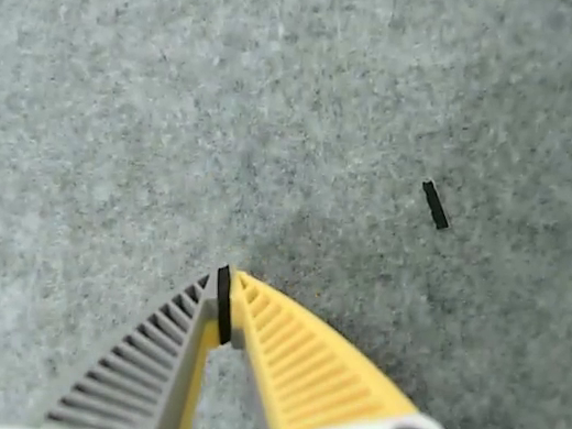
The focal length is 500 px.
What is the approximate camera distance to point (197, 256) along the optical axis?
0.438ft

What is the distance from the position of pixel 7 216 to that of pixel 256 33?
0.087 meters

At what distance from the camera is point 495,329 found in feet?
0.421

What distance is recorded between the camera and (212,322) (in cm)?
11.1

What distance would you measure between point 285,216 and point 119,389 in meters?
0.063

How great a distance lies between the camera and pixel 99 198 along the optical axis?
0.136m

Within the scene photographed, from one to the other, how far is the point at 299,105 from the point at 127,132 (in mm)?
49

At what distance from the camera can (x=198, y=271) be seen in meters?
0.133

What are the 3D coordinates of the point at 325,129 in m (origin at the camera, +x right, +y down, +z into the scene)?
(0.010, -0.023, 0.134)

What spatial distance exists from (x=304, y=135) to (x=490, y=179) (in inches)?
1.90

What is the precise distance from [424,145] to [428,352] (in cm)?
5.2

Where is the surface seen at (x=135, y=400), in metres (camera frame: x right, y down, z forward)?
(-0.025, 0.031, 0.082)

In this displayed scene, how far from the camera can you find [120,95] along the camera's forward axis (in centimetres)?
13.8

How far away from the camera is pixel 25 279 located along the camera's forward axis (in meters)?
0.136

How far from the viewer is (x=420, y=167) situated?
0.432ft

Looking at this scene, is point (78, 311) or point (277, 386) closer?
point (277, 386)

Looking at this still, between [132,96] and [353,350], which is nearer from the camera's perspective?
[353,350]

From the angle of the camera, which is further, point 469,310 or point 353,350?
point 469,310

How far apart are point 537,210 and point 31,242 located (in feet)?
0.441

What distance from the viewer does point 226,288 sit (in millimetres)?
116

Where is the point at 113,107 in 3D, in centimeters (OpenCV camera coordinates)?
(-4.9, -3.0, 13.8)
